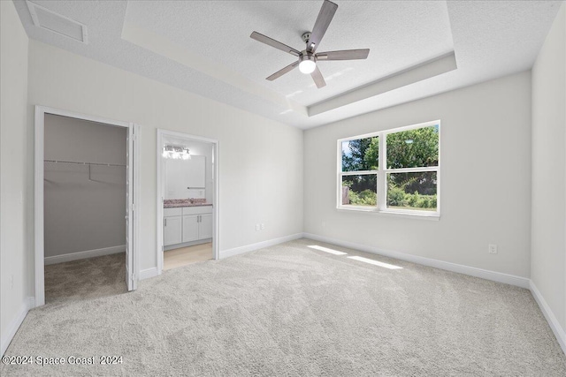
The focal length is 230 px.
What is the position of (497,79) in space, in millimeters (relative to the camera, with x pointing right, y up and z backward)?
(2732, 1397, -2975)

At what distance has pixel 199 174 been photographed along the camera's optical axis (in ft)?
18.9

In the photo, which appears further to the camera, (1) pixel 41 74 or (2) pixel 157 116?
(2) pixel 157 116

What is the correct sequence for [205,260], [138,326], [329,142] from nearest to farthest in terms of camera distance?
1. [138,326]
2. [205,260]
3. [329,142]

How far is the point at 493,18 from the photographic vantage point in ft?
6.40

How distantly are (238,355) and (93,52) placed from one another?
3322mm

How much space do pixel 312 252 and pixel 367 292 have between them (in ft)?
5.39

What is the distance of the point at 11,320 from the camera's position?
1849 mm

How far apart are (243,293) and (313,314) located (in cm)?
86

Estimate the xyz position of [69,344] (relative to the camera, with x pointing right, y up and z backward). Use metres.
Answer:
(-1.61, -1.18, -1.76)

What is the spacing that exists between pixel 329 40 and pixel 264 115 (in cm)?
215

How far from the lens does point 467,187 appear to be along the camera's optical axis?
322 centimetres

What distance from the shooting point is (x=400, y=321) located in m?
2.09

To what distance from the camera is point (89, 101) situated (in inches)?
106

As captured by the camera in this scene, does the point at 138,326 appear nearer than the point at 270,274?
Yes

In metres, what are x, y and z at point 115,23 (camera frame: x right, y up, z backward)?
(-1.51, 1.49, -2.11)

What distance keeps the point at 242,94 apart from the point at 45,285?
11.6ft

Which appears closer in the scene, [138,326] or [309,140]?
[138,326]

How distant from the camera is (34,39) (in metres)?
2.33

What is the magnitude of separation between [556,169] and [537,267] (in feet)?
3.94

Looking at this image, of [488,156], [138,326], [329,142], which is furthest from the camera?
[329,142]

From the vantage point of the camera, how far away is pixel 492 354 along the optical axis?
5.53 ft

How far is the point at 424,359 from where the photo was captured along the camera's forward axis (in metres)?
1.64
